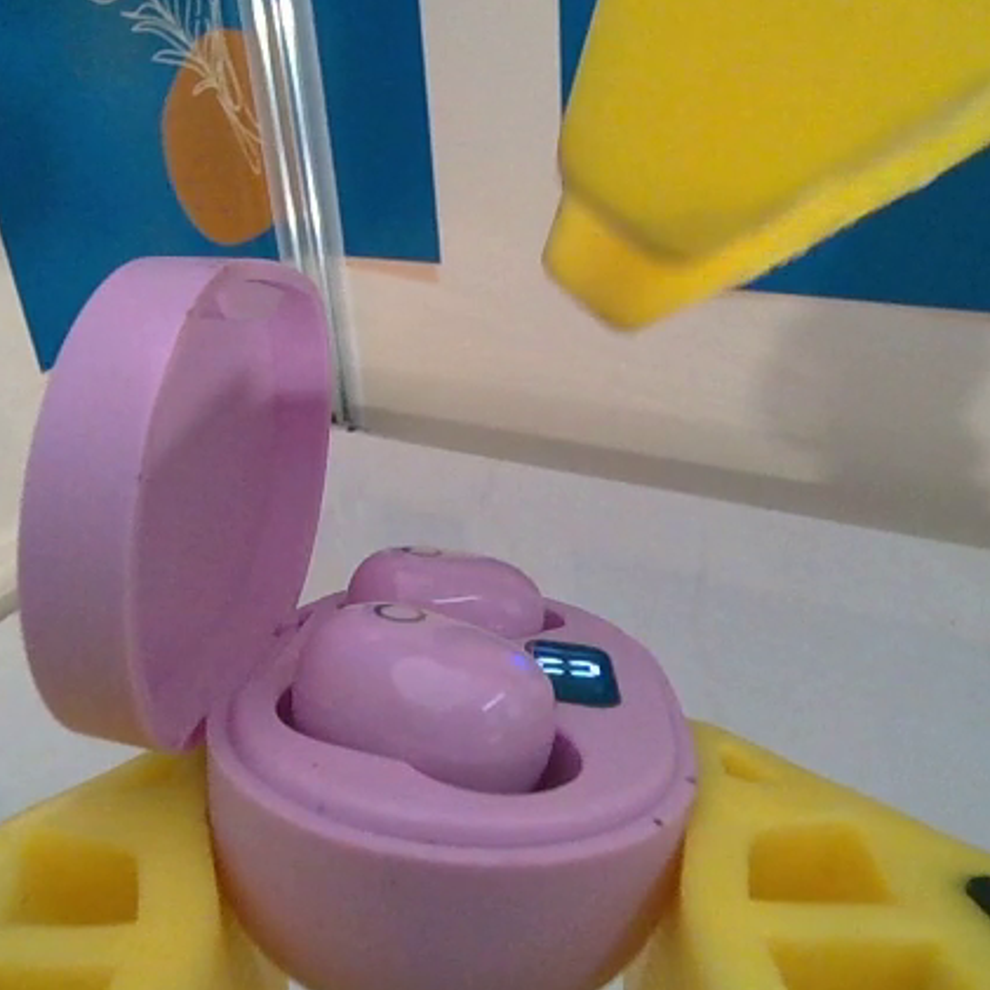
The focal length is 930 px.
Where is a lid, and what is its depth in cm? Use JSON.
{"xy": [182, 443], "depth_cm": 8.2}
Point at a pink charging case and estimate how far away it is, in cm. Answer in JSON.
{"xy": [405, 890], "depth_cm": 5.7}
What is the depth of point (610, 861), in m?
0.060
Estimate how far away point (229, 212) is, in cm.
74.0
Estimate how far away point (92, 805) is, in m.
0.070
